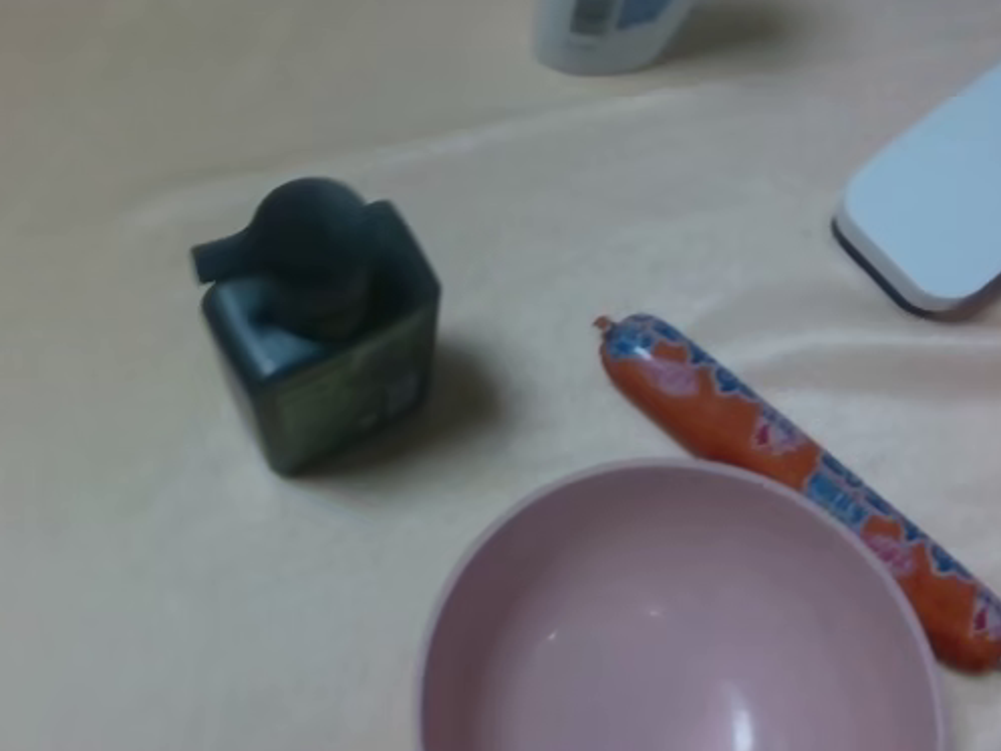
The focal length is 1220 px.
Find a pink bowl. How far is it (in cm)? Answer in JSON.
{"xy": [683, 721], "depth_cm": 38.5}
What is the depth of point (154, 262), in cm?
44.0
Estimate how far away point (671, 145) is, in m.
0.455
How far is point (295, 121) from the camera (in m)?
0.456
